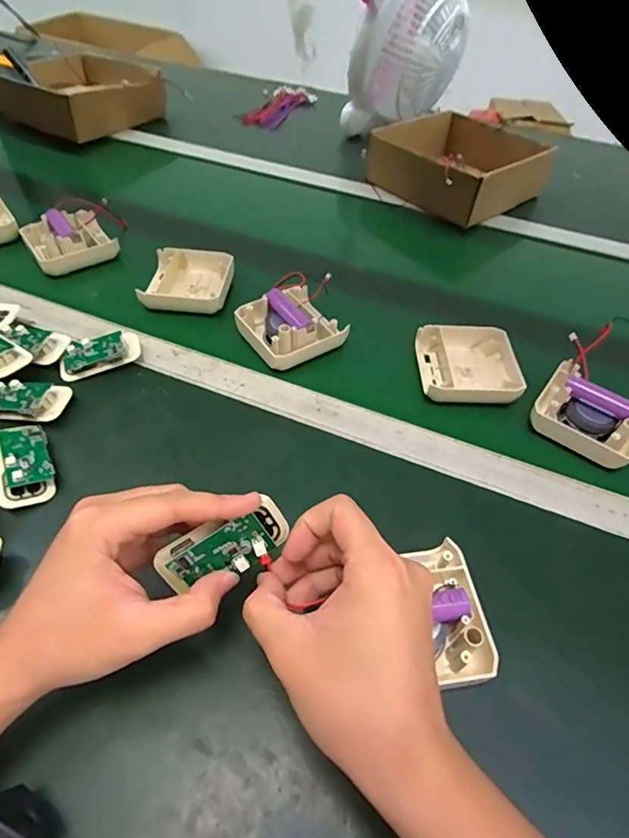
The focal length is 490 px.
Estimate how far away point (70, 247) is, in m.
0.582
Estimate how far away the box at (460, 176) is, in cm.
73.3
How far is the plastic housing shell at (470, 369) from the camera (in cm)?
49.3
